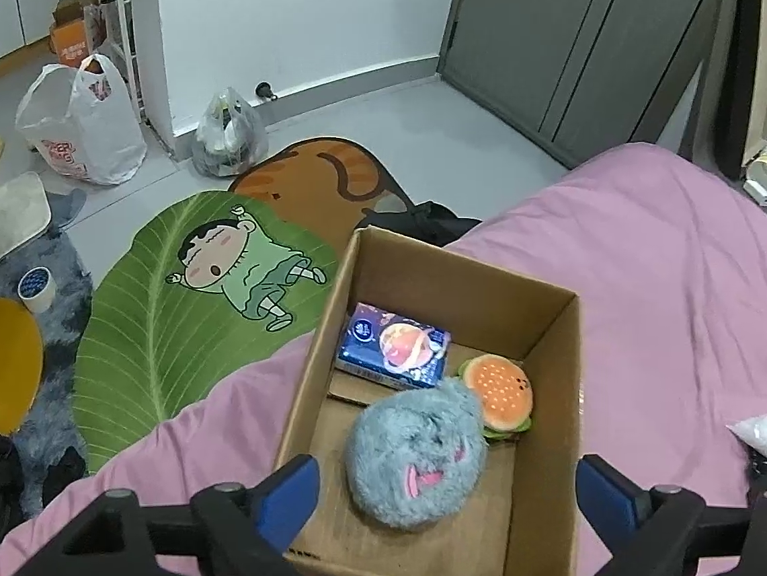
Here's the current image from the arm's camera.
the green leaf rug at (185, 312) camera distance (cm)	83.2
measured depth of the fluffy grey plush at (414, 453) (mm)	266
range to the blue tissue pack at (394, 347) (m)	0.332
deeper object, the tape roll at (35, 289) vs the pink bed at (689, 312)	tape roll
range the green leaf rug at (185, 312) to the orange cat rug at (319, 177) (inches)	18.2
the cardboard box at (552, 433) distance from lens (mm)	293
